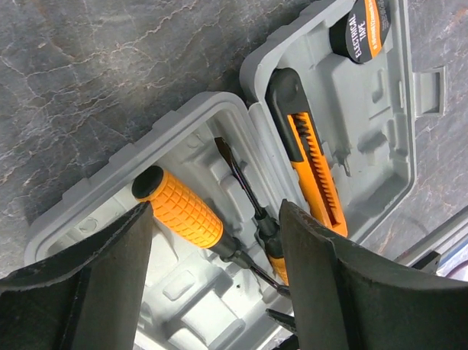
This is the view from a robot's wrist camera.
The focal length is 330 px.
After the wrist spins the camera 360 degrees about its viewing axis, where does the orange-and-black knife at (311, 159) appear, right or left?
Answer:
Right.
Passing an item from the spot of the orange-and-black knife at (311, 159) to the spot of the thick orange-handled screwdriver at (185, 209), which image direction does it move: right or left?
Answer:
Left.
